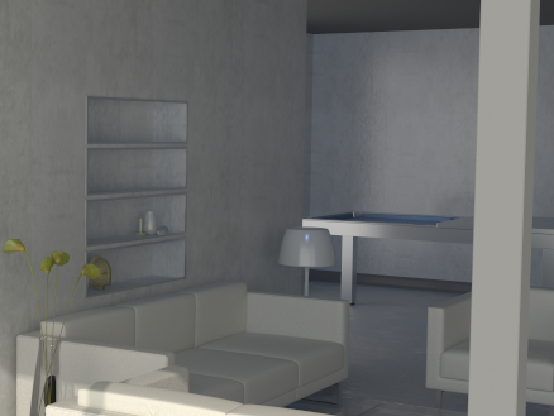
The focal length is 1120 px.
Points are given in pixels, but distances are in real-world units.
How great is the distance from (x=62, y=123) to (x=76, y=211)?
1.44ft

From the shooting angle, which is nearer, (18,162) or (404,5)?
(18,162)

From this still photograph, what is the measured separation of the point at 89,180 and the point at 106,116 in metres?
0.36

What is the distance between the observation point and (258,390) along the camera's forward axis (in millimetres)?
5274

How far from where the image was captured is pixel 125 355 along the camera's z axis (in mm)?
4662

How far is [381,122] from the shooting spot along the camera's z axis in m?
11.1

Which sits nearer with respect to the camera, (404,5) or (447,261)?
(404,5)

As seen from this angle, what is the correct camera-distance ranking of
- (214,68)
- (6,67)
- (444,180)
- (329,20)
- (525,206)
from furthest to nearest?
1. (444,180)
2. (329,20)
3. (214,68)
4. (6,67)
5. (525,206)

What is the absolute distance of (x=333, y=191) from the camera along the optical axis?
1139 centimetres

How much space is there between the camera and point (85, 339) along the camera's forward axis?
16.5 feet

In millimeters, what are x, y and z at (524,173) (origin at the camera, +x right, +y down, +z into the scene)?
(243, -34, 1136)

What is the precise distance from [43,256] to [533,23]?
13.9 feet

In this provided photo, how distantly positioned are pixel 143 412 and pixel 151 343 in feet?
6.44

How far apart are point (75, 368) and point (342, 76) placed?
6.97 metres

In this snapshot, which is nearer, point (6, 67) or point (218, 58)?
point (6, 67)

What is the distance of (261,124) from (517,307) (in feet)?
19.3

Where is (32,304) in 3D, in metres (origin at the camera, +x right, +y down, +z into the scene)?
(-1.12, 0.44, 5.07)

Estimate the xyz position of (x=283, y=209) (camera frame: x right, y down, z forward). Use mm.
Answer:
(41, 8, 7320)

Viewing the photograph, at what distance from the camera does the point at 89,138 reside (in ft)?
18.9

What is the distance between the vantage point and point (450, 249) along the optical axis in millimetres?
10877

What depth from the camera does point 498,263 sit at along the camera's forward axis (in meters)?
1.15

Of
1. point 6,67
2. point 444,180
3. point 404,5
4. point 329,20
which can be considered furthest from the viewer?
point 444,180

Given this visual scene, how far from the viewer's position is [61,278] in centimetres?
525
